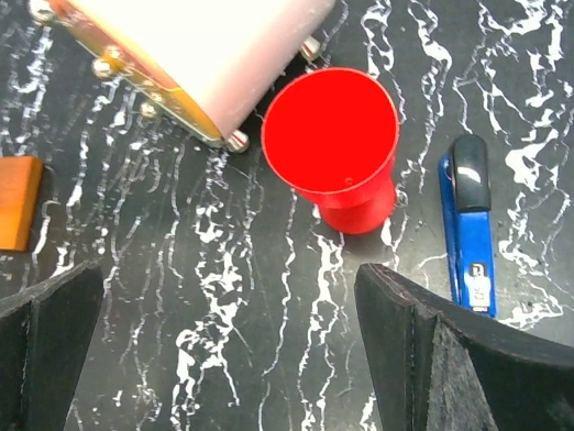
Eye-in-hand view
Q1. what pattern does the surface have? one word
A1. Marble

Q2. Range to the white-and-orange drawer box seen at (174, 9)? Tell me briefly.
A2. Roughly 273 mm from the viewpoint.

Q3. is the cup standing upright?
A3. Yes, it's upright.

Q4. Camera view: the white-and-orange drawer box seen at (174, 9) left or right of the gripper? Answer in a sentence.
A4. Pretty sure it's left.

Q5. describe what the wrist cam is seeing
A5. A red cup, a blue and black stapler, a white and orange box with ball feet and part of an orange item sit on a black surface with white veins, with dark gripper fingers at the bottom.

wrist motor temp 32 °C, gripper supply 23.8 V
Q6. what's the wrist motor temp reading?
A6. The wrist motor is at 32 °C.

